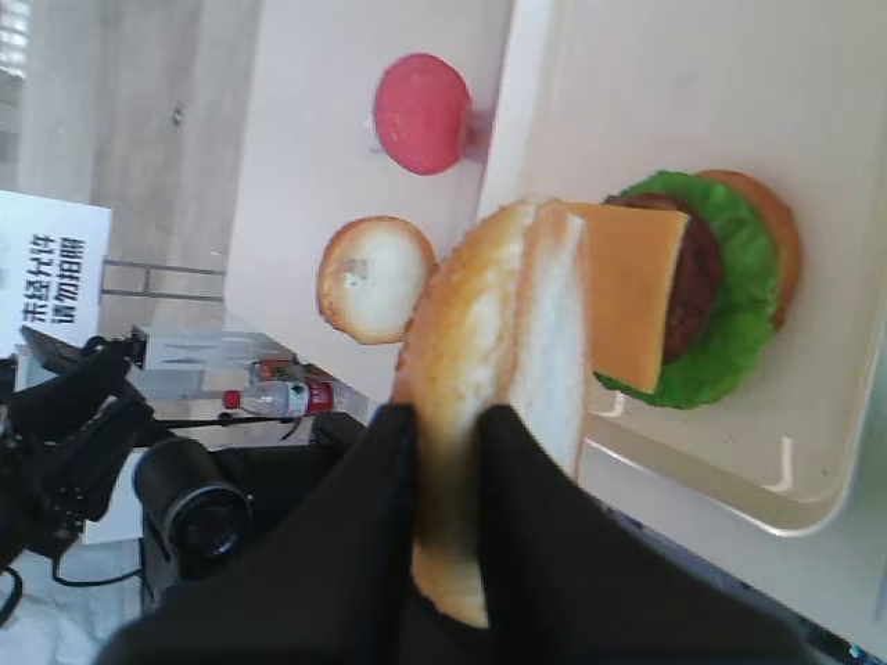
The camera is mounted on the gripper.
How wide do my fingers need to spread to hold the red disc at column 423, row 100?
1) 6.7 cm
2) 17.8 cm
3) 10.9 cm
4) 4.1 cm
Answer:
1)
